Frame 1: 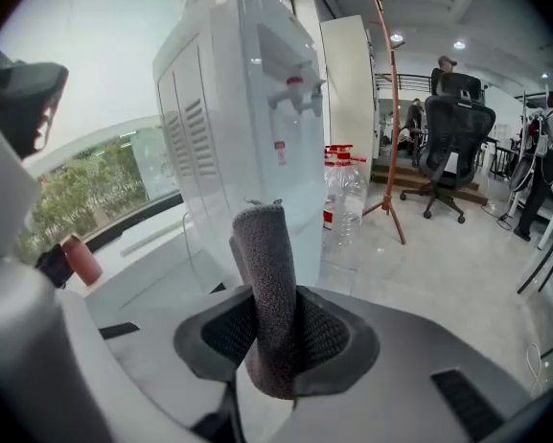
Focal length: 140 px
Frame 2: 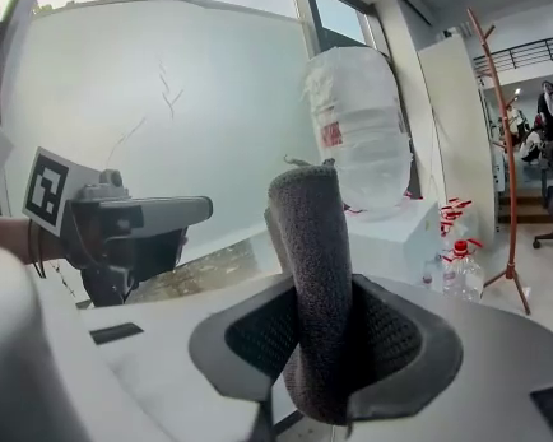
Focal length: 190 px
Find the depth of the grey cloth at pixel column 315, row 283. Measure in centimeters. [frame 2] About 8.5 centimetres
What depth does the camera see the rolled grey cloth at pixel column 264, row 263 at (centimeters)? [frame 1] About 8.2 centimetres
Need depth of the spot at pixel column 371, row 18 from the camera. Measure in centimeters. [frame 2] About 110.7 centimetres
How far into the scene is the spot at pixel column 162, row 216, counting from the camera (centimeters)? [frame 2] About 17.7 centimetres
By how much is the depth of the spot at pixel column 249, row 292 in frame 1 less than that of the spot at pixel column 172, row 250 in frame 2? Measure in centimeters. 13.2 centimetres
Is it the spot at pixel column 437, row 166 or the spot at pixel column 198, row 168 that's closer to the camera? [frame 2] The spot at pixel column 198, row 168
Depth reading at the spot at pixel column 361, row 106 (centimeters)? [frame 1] About 98.6 centimetres
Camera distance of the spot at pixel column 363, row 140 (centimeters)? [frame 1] About 112.9 centimetres
